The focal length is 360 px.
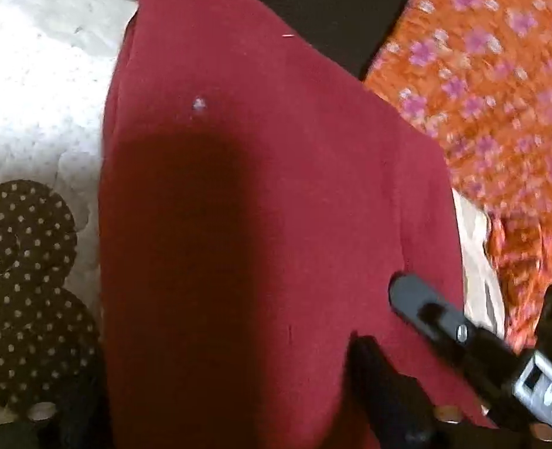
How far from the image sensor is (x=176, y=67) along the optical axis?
94mm

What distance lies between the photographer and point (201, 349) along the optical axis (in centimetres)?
8.4

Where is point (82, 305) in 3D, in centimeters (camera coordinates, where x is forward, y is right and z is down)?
(10.7, -6.5, 2.6)

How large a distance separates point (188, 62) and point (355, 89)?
0.308 ft

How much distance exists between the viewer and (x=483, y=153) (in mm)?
439

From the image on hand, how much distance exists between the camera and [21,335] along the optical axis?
88 mm

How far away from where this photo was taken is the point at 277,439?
88 millimetres

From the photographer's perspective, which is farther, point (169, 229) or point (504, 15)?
point (504, 15)

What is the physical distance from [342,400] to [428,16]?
0.306 metres

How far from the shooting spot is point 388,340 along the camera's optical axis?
133 mm

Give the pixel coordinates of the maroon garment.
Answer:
[248, 222]

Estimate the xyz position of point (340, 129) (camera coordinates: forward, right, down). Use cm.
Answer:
(14.5, 2.7, -3.9)

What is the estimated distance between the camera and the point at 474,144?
0.420 m

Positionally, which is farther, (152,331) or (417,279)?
(417,279)

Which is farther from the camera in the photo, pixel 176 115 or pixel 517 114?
pixel 517 114

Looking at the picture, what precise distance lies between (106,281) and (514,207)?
27.16 inches

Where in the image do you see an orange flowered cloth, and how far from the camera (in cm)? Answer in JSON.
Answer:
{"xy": [511, 75], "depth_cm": 31.1}

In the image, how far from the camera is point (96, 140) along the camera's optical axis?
131 mm

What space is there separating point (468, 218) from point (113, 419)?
0.573 metres
